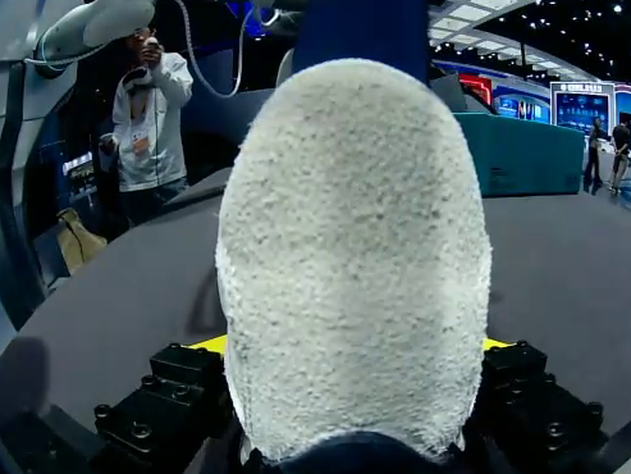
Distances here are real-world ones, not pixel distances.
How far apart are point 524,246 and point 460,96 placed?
2.239ft

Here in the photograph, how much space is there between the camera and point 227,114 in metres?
2.352

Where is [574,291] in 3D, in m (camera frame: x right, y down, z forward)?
(0.209, 0.047, 0.143)

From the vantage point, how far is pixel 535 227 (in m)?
0.259

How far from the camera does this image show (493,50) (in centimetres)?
447.8

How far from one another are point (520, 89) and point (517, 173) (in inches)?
262.97

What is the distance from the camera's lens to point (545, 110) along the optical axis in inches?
164.16

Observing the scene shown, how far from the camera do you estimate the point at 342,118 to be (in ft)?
0.175

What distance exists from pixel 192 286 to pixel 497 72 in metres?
7.436

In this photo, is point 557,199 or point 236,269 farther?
point 557,199

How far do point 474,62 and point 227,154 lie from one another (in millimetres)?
6026

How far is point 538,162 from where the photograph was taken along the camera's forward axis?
1.157 feet

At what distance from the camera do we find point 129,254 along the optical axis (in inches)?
11.98

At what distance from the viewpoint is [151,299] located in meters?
0.209

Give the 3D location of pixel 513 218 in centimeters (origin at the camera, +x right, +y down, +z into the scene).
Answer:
(26.4, -2.5, 29.4)

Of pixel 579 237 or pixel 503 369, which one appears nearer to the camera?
pixel 503 369

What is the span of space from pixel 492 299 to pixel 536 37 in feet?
25.316

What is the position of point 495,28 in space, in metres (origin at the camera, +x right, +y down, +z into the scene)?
(3.937, -4.859, 3.795)

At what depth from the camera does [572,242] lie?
0.686 feet

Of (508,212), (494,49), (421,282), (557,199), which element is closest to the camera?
(421,282)

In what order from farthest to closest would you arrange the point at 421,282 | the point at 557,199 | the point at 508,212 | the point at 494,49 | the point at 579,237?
the point at 494,49
the point at 557,199
the point at 508,212
the point at 579,237
the point at 421,282

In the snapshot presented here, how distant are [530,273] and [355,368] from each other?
219 mm

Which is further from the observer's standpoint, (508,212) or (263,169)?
(508,212)
